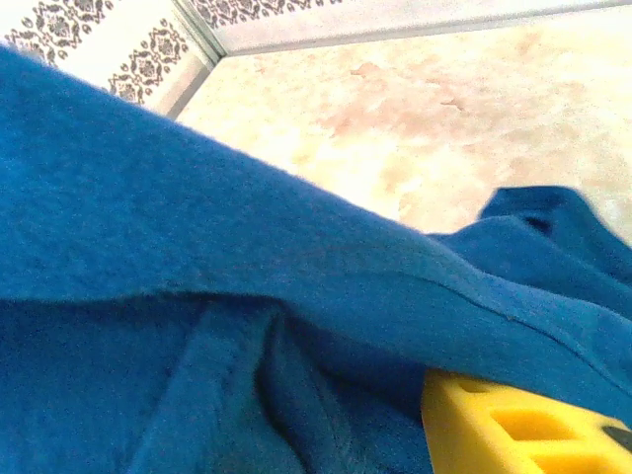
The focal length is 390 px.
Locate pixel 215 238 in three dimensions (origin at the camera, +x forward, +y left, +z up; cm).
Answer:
(6.0, 1.5, 0.0)

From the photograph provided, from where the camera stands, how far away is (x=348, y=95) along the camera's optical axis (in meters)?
0.494

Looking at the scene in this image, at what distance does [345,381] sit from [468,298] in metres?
0.038

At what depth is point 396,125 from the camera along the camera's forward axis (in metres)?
0.423

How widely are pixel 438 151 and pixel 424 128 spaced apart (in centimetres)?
3.9

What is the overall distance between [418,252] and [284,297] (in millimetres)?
26

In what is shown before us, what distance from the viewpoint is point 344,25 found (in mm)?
583

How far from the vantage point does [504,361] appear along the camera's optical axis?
0.259ft

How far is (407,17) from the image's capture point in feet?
1.699

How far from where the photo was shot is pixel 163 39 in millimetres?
727

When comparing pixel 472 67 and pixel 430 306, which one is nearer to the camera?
pixel 430 306

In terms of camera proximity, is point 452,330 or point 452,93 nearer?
point 452,330

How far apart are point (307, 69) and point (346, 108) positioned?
0.138 meters

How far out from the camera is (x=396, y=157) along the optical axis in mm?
400

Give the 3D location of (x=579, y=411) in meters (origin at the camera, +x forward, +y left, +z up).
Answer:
(0.069, -0.047, -0.031)

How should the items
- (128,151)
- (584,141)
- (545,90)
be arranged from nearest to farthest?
(128,151)
(584,141)
(545,90)

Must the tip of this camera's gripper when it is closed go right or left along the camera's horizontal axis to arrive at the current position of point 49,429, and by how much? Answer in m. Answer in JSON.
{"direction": "left", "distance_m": 0.040}

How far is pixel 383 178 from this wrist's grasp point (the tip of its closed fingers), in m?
0.323

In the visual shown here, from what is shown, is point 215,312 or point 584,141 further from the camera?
point 584,141

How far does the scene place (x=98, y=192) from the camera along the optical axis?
0.181 ft

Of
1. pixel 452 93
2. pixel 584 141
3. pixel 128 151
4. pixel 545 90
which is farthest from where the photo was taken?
pixel 452 93

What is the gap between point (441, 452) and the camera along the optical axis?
8.0 cm

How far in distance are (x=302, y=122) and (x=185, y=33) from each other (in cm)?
42.2

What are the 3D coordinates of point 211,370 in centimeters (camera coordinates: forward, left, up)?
(6.3, 1.7, -2.1)

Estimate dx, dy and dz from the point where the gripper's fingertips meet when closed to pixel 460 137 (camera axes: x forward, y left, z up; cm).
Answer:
(28.0, -13.9, 13.5)

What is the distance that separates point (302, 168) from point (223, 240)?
411mm

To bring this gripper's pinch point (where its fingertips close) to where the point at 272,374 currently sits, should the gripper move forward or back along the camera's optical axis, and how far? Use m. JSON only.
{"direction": "back", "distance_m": 0.019}
